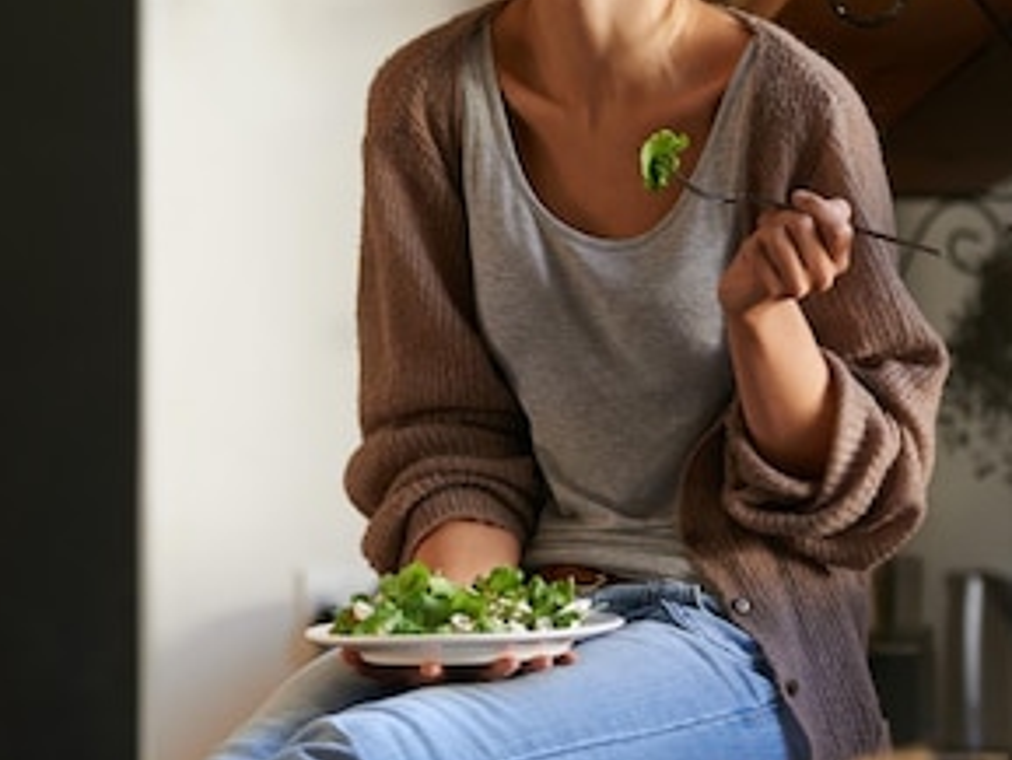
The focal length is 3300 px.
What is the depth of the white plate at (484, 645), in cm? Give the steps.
Edge pixels: (306, 637), (625, 625)
True size: about 20.4 cm
Size in pixels = sqrt((625 - 306)^2 + (637 - 625)^2) = 319 px
Depth = focal length * true size / size in pixels = 3300 * 20.4 / 319 = 211.0 cm
